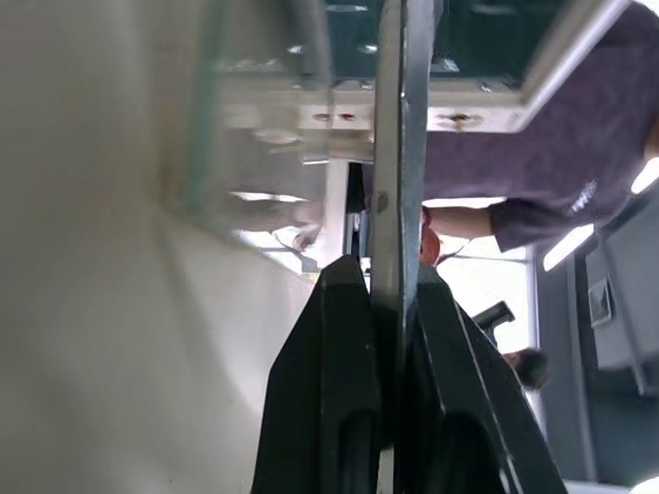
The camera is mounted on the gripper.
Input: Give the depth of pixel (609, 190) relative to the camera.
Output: About 94.0 centimeters from the camera.
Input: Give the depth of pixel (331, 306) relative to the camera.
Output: About 7.1 centimeters from the camera.
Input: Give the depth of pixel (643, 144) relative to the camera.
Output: About 89.7 centimeters from the camera.
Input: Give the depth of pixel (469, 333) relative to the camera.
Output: About 6.8 centimeters from the camera.
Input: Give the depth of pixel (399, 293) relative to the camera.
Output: About 6.7 centimeters from the camera.
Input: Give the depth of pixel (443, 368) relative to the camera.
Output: About 6.1 centimeters from the camera.
